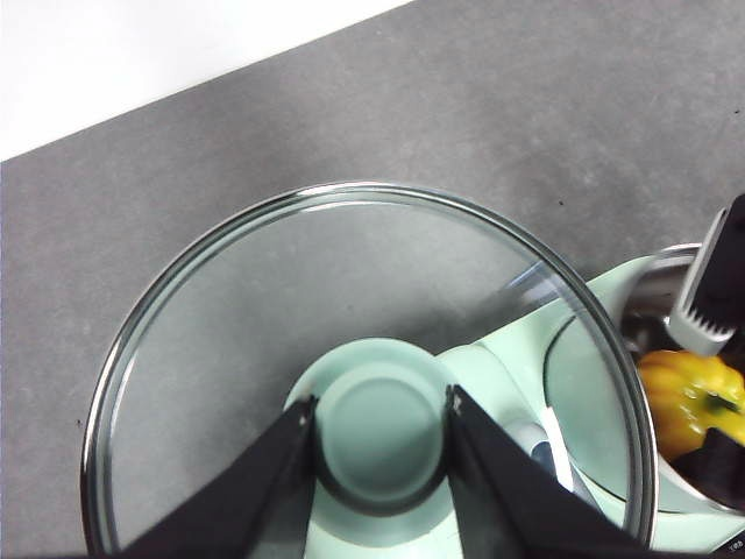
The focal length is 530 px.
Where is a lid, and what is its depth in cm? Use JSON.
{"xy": [254, 323], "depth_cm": 44.1}
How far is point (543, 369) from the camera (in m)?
0.360
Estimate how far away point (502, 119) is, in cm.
53.8
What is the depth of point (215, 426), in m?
0.425
